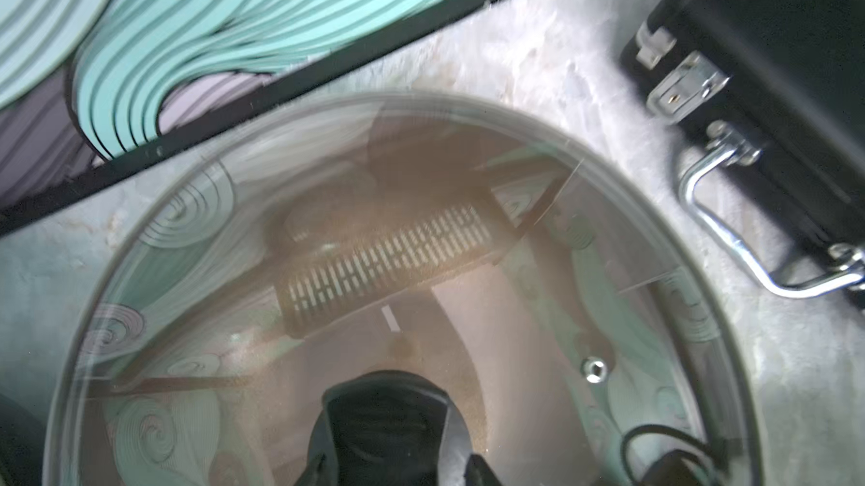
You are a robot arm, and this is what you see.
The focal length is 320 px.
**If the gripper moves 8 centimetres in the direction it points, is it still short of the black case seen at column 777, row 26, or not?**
yes

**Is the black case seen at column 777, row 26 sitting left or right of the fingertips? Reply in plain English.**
In the photo, the black case seen at column 777, row 26 is found to the right of the gripper.

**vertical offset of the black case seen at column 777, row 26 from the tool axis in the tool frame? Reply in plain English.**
In the gripper's own frame, the vertical correction needed to align with the black case seen at column 777, row 26 is 12.8 centimetres up.

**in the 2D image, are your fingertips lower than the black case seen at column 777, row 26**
Yes.

